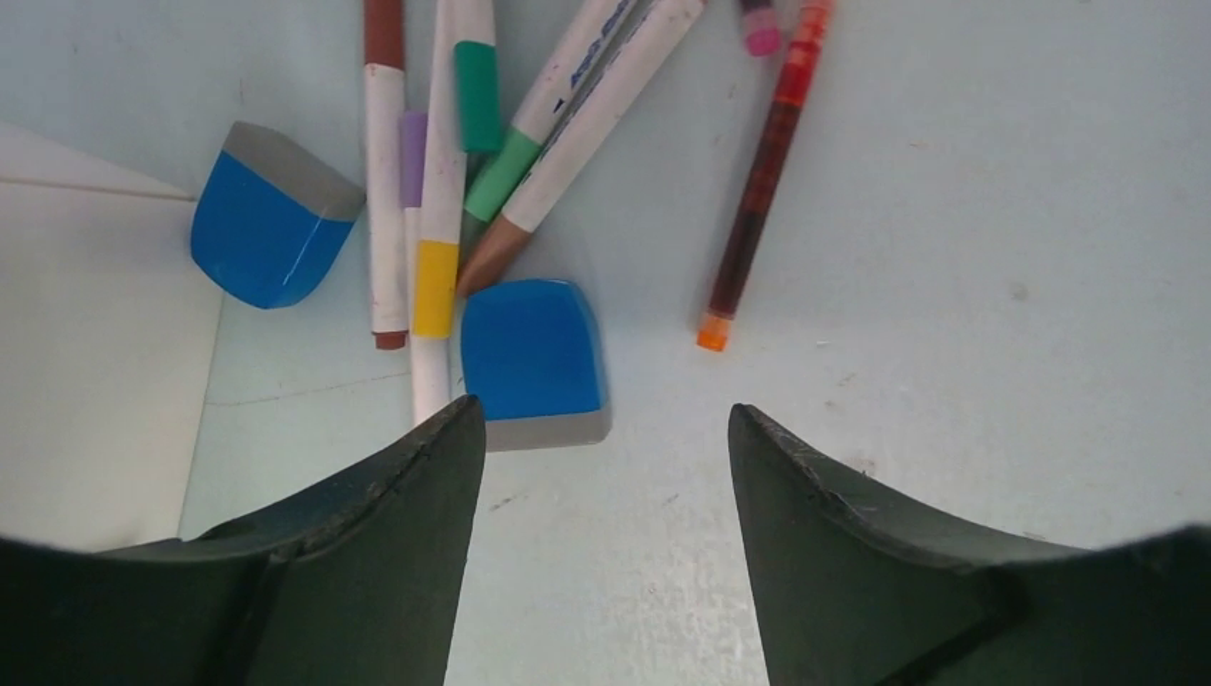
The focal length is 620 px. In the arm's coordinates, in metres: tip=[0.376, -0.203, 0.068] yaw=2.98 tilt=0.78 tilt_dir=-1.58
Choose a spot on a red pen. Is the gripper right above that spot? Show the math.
Red pen: at (763, 165)
Where the gripper would land: (631, 379)
Gap right in the picture ≈ 0.041 m
Gap up in the picture ≈ 0.066 m
Picture right, in the arm's axes = (cos(yaw), sin(yaw)) = (cos(2.98), sin(2.98)) = (-0.987, 0.161)
Picture up, in the arm's axes = (-sin(yaw), cos(yaw)) = (-0.161, -0.987)
Move = gap right × picture right + gap up × picture up = 0.041 × (-0.987, 0.161) + 0.066 × (-0.161, -0.987) = (-0.051, -0.059) m
New position = tip + move = (0.376, -0.203) + (-0.051, -0.059) = (0.325, -0.262) m
Distance to move = √((-0.051)² + (-0.059)²) = 0.078 m
Lined up (within 0.02 m)? 0.078 ≥ 0.02, so no
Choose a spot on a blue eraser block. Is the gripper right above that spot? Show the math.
Blue eraser block: at (279, 206)
Where the gripper would land: (631, 379)
Gap right in the picture ≈ -0.111 m
Gap up in the picture ≈ 0.057 m
Picture right, in the arm's axes = (cos(yaw), sin(yaw)) = (cos(2.98), sin(2.98)) = (-0.987, 0.161)
Picture up, in the arm's axes = (-sin(yaw), cos(yaw)) = (-0.161, -0.987)
Move = gap right × picture right + gap up × picture up = -0.111 × (-0.987, 0.161) + 0.057 × (-0.161, -0.987) = (0.100, -0.074) m
New position = tip + move = (0.376, -0.203) + (0.100, -0.074) = (0.476, -0.277) m
Distance to move = √(0.100² + (-0.074)²) = 0.124 m
Lined up (within 0.02 m)? 0.124 ≥ 0.02, so no
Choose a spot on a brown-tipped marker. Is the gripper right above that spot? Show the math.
Brown-tipped marker: at (501, 243)
Where the gripper would land: (631, 379)
Gap right in the picture ≈ -0.040 m
Gap up in the picture ≈ 0.044 m
Picture right, in the arm's axes = (cos(yaw), sin(yaw)) = (cos(2.98), sin(2.98)) = (-0.987, 0.161)
Picture up, in the arm's axes = (-sin(yaw), cos(yaw)) = (-0.161, -0.987)
Move = gap right × picture right + gap up × picture up = -0.040 × (-0.987, 0.161) + 0.044 × (-0.161, -0.987) = (0.032, -0.050) m
New position = tip + move = (0.376, -0.203) + (0.032, -0.050) = (0.408, -0.253) m
Distance to move = √(0.032² + (-0.050)²) = 0.059 m
Lined up (within 0.02 m)? 0.059 ≥ 0.02, so no
